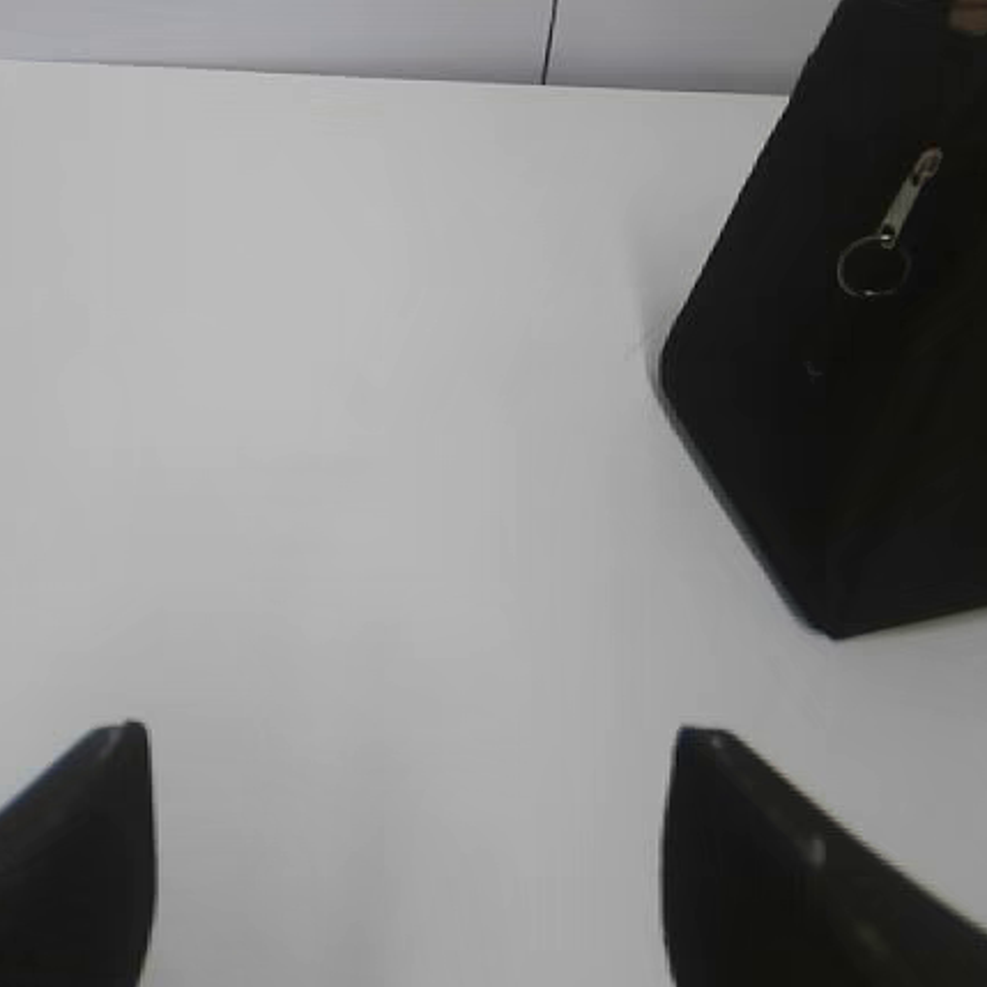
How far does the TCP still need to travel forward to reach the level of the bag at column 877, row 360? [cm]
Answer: roughly 25.2 centimeters
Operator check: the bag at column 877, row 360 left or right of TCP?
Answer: right
